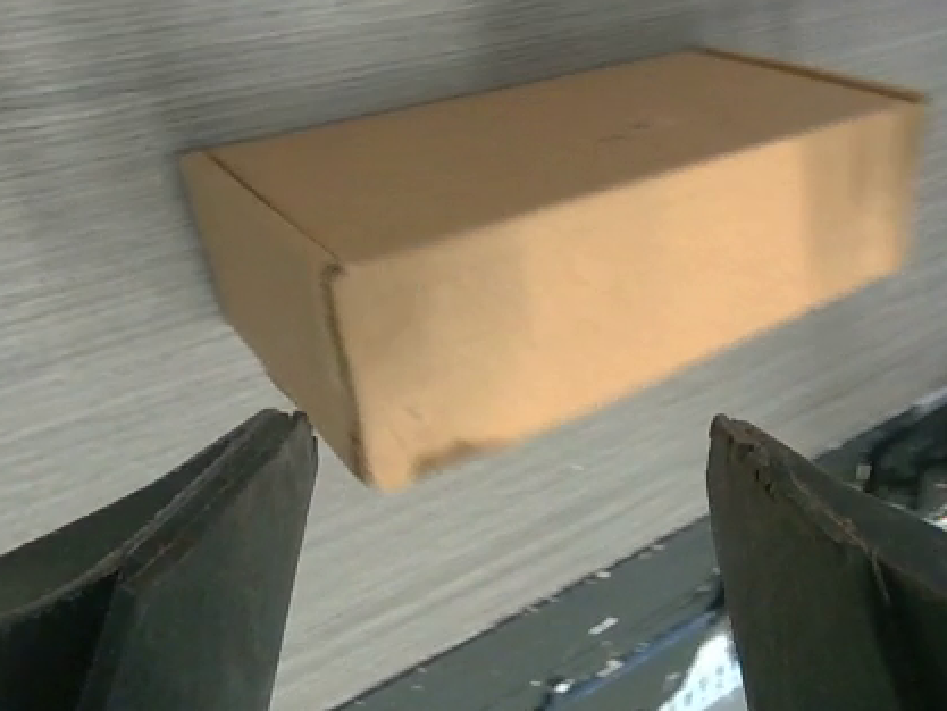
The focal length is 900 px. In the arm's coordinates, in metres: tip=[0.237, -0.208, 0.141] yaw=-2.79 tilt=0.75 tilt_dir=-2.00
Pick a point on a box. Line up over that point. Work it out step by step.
Box: pixel (457, 275)
Spot straight below the gripper: (401, 352)
Gap right in the image: about 0.013 m
Gap up in the image: about 0.013 m
Image right, in the arm's axes = (cos(yaw), sin(yaw)) = (cos(-2.79), sin(-2.79)) = (-0.939, -0.344)
Image up, in the arm's axes = (-sin(yaw), cos(yaw)) = (0.344, -0.939)
Move = gap right * image right + gap up * image up = 0.013 * (-0.939, -0.344) + 0.013 * (0.344, -0.939) = (-0.008, -0.017) m
Target = tip + move = (0.237, -0.208) + (-0.008, -0.017) = (0.229, -0.225) m
Distance to move = sqrt((-0.008)^2 + (-0.017)^2) = 0.019 m
Lined up before moving (within 0.02 m)? 0.019 < 0.02, so yes
